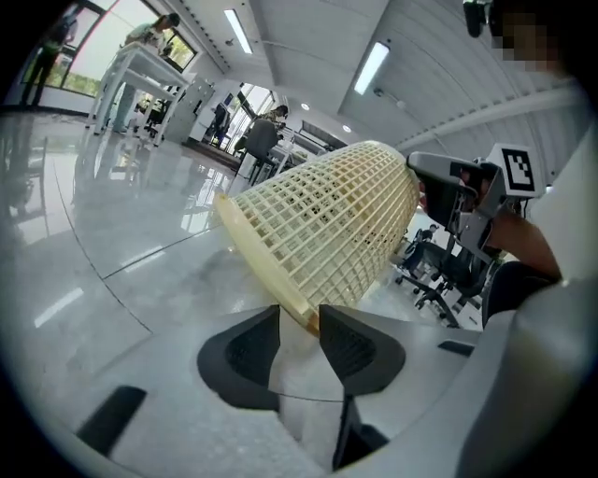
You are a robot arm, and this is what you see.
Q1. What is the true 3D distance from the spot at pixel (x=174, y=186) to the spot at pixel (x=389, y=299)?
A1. 1.18 m or so.

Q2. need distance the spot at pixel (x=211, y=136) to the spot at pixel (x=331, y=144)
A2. Somewhere around 4.05 m.

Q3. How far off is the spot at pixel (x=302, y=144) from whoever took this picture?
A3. About 3.18 m from the camera.

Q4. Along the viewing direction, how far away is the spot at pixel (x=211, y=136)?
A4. Estimated at 3.83 m.

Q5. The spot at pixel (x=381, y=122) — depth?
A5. The camera is 2.59 m from the spot at pixel (x=381, y=122).

